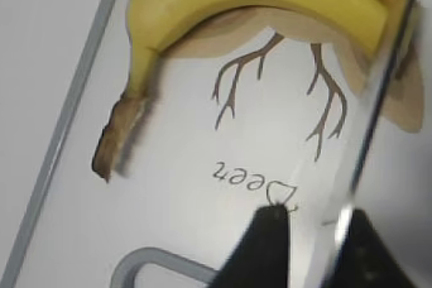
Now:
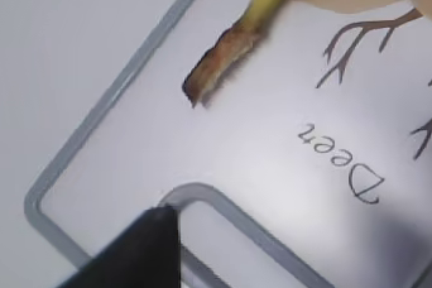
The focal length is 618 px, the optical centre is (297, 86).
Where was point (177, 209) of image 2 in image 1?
[129, 278]
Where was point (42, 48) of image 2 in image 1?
out of view
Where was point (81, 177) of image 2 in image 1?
[29, 278]
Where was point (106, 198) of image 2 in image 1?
out of view
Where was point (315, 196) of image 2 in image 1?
[242, 222]
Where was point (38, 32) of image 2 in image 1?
out of view
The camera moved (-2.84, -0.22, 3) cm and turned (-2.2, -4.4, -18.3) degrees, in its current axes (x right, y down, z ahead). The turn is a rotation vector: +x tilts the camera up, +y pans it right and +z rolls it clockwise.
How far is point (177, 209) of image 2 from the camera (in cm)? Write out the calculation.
In image 1: (129, 278)
Lens distortion: small
Corrected for the turn = (129, 278) rotated by (2.2, 4.4, 18.3) degrees = (133, 196)
Shift in x = 133 − 177 = -44 px
Pixels from centre = 133 − 297 = -164 px
Depth = (focal length × move right − pixels from centre × move ahead) / shift = (618 × (-2.84) − (-164) × 3) / (-44) = (-1755.12 − (-492)) / (-44) = -1263.12 / (-44) = 28.7 cm
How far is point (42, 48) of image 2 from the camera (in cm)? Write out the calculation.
In image 1: out of view, so can't triangulate
Estimated depth ≈ 31.4 cm
